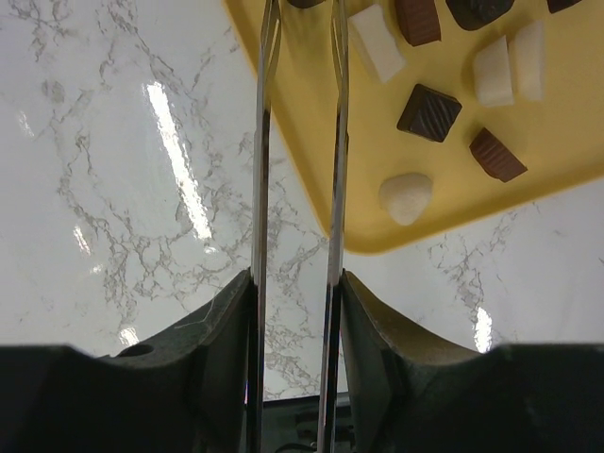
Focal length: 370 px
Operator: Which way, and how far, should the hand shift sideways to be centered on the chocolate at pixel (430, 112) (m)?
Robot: Best guess: 0.074 meters to the right.
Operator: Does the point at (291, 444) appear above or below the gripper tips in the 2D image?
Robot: In the 2D image, the point at (291, 444) is below the gripper tips.
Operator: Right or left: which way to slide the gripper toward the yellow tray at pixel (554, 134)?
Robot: Hmm, right.
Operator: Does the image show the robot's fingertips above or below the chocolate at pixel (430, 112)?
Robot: In the image, the robot's fingertips are below the chocolate at pixel (430, 112).
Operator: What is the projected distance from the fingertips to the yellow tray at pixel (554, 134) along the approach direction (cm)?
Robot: Around 10.4 centimeters to go.
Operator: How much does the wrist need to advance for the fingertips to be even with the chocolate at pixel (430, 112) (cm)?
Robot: Around 9.7 centimeters to go.
